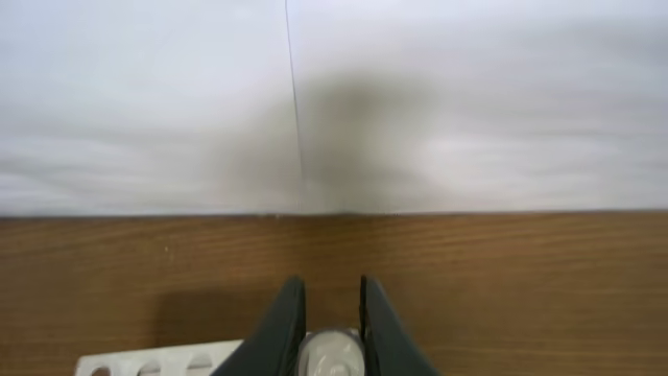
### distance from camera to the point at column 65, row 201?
13.6 inches.

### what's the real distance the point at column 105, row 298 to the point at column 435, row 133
13.4 inches.

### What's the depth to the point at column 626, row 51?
8.4 inches.

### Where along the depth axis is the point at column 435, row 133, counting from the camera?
10.9 inches.

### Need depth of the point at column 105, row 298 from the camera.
12.8 inches.

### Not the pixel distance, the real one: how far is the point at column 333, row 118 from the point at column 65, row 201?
11.6 inches.

